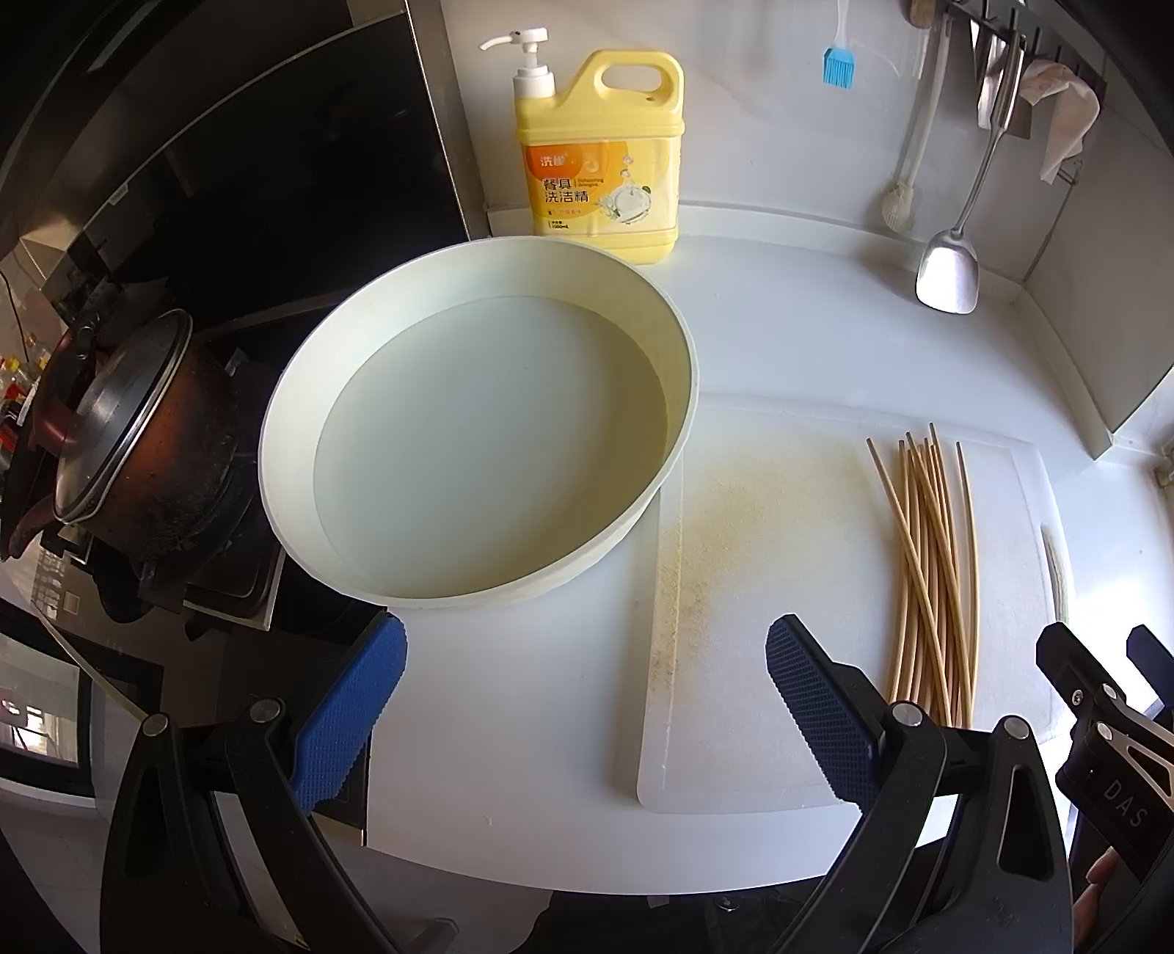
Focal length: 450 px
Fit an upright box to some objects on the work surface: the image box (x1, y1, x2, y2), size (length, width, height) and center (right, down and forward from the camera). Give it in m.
- white round basin: [259, 237, 698, 608]; [0.285, 0.274, 0.073]; [-0.079, -0.050, 0.294] m

